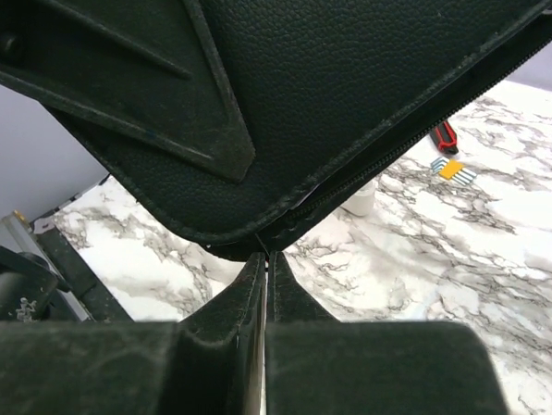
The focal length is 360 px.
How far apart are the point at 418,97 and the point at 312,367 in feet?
0.361

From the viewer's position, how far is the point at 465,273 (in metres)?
0.402

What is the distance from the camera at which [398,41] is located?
11.4cm

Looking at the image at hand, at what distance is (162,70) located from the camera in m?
0.111

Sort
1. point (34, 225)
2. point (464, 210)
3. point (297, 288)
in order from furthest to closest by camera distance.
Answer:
point (34, 225) > point (464, 210) > point (297, 288)

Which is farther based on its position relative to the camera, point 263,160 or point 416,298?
point 416,298

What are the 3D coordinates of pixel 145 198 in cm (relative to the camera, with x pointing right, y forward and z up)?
(-4.5, 12.5, 0.3)

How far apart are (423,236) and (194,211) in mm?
383

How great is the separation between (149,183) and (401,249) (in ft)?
1.228

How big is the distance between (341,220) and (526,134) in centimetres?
32.7

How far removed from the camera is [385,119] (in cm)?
12.1

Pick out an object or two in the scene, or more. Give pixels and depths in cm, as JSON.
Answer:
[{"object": "pouch", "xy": [337, 82], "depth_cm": 11.8}, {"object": "small orange-and-blue label", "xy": [453, 169], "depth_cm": 50.8}]

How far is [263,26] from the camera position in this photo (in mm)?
114

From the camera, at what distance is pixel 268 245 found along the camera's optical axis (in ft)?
0.474

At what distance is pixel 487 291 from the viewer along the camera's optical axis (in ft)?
1.261

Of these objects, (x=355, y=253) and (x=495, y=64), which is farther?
(x=355, y=253)

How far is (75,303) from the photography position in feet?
1.486

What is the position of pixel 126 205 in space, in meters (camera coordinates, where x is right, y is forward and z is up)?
(-0.233, 0.569, 0.003)
